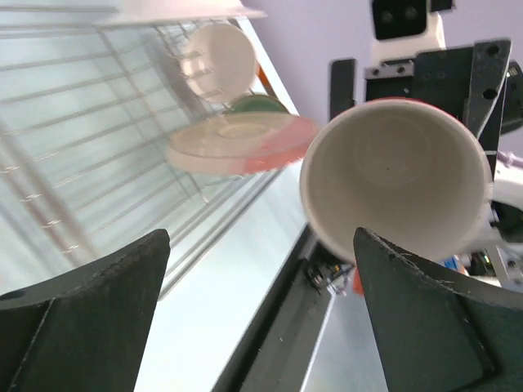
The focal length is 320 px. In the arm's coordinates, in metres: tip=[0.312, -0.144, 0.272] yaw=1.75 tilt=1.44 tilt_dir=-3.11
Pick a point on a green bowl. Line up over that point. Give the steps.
Green bowl: pixel (259, 104)
Spot straight below the gripper: (55, 302)
Error right in the picture ≈ 0.171 m
Error up in the picture ≈ 0.312 m
Picture right, in the arm's axes = (cos(yaw), sin(yaw)) = (cos(1.75), sin(1.75)) = (-0.178, 0.984)
Picture up, in the arm's axes = (-sin(yaw), cos(yaw)) = (-0.984, -0.178)
Move = error right · picture right + error up · picture up = 0.171 · (-0.178, 0.984) + 0.312 · (-0.984, -0.178) = (-0.337, 0.113) m
Target = tip + move = (0.312, -0.144) + (-0.337, 0.113) = (-0.025, -0.031) m
Distance to move = √((-0.337)² + 0.113²) = 0.355 m
Lined up to begin with (within 0.02 m)? 0.355 ≥ 0.02, so no
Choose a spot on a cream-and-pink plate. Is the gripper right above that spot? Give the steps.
Cream-and-pink plate: pixel (244, 142)
Spot straight below the gripper: (55, 302)
Error right in the picture ≈ 0.108 m
Error up in the picture ≈ 0.182 m
Picture right, in the arm's axes = (cos(yaw), sin(yaw)) = (cos(1.75), sin(1.75)) = (-0.178, 0.984)
Picture up, in the arm's axes = (-sin(yaw), cos(yaw)) = (-0.984, -0.178)
Move = error right · picture right + error up · picture up = 0.108 · (-0.178, 0.984) + 0.182 · (-0.984, -0.178) = (-0.198, 0.074) m
Target = tip + move = (0.312, -0.144) + (-0.198, 0.074) = (0.114, -0.070) m
Distance to move = √((-0.198)² + 0.074²) = 0.211 m
Lined up (within 0.02 m)? 0.211 ≥ 0.02, so no
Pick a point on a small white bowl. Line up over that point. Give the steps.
Small white bowl: pixel (219, 60)
Spot straight below the gripper: (55, 302)
Error right in the picture ≈ 0.100 m
Error up in the picture ≈ 0.364 m
Picture right, in the arm's axes = (cos(yaw), sin(yaw)) = (cos(1.75), sin(1.75)) = (-0.178, 0.984)
Picture up, in the arm's axes = (-sin(yaw), cos(yaw)) = (-0.984, -0.178)
Move = error right · picture right + error up · picture up = 0.100 · (-0.178, 0.984) + 0.364 · (-0.984, -0.178) = (-0.376, 0.034) m
Target = tip + move = (0.312, -0.144) + (-0.376, 0.034) = (-0.064, -0.110) m
Distance to move = √((-0.376)² + 0.034²) = 0.378 m
Lined up to begin with (within 0.02 m)? 0.378 ≥ 0.02, so no
